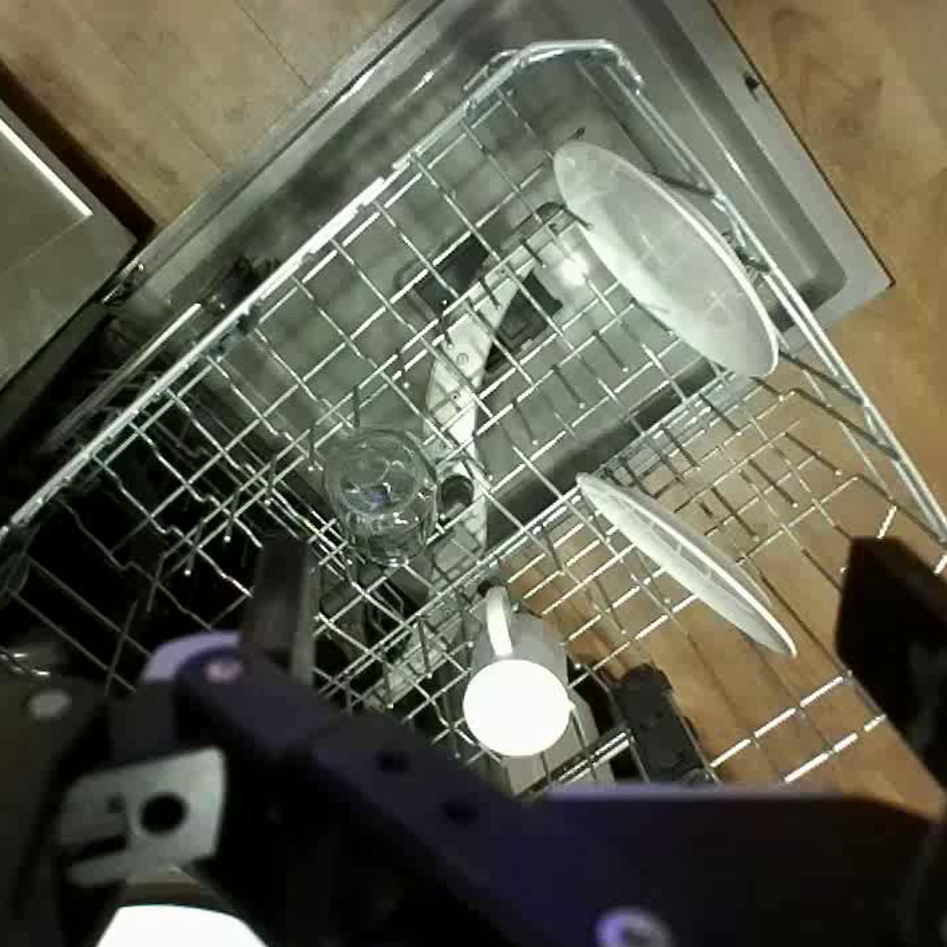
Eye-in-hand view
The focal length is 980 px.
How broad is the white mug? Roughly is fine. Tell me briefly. The white mug is roughly 7 cm across.
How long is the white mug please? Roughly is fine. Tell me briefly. Along its longest axis, the white mug measures 12 cm.
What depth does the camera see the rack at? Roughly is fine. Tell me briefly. From the viewpoint of this photo, the rack is 81 cm away.
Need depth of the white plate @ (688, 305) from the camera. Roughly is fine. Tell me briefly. The camera sees the white plate @ (688, 305) at a depth of 69 cm.
